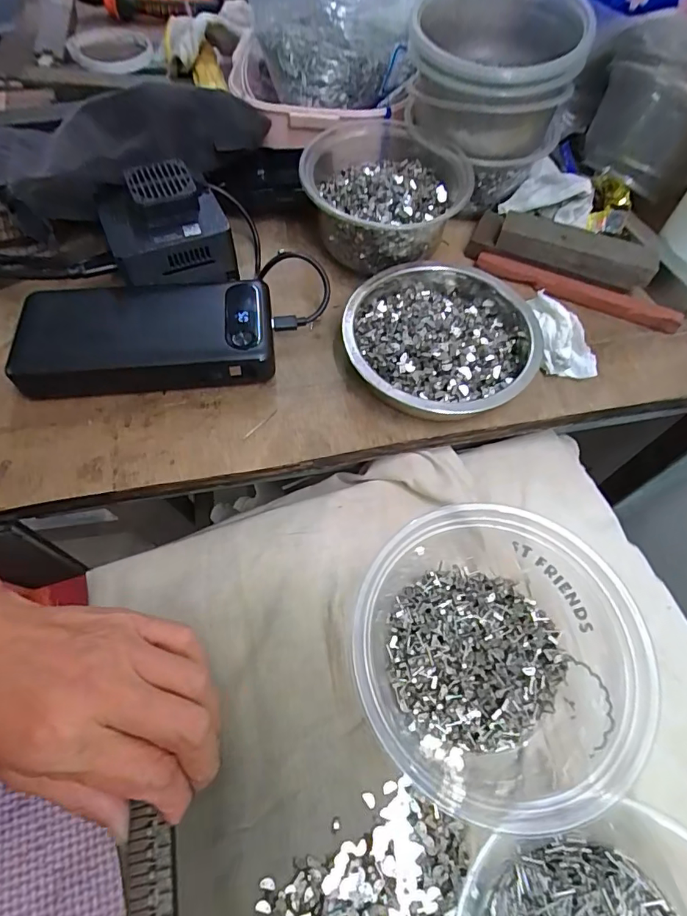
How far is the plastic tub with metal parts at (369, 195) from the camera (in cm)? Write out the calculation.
Opposite edges: (301, 185), (474, 185)
True size ≈ 12.6 cm
Size in pixels = 474 - 301 = 173 px
Focal length ≈ 480 px
Depth = focal length · true size / size in pixels = 480 · 12.6 / 173 = 35.0 cm
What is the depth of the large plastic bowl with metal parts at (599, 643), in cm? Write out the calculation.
Opposite edges: (501, 505), (501, 832)
True size ≈ 16.4 cm
Size in pixels = 832 - 505 = 327 px
Depth = focal length · true size / size in pixels = 480 · 16.4 / 327 = 24.1 cm
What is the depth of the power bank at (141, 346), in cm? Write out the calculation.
Opposite edges: (10, 348), (273, 334)
True size ≈ 17.0 cm
Size in pixels = √((273 - 10)² + (348 - 334)²) = 263 px
Depth = focal length · true size / size in pixels = 480 · 17.0 / 263 = 31.0 cm
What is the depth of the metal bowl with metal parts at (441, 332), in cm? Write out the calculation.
Opposite edges: (342, 341), (543, 341)
True size ≈ 13.1 cm
Size in pixels = 543 - 342 = 201 px
Depth = focal length · true size / size in pixels = 480 · 13.1 / 201 = 31.3 cm
